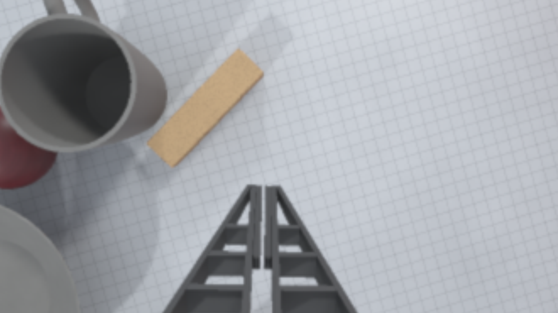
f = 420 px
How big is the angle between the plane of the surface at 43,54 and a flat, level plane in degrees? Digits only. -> 88
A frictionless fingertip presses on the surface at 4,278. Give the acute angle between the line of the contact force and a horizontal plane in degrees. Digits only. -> 90
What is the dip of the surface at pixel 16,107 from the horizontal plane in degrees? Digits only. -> 88
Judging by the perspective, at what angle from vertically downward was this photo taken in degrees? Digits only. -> 5
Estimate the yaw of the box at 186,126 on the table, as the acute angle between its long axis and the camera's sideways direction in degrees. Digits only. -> 46
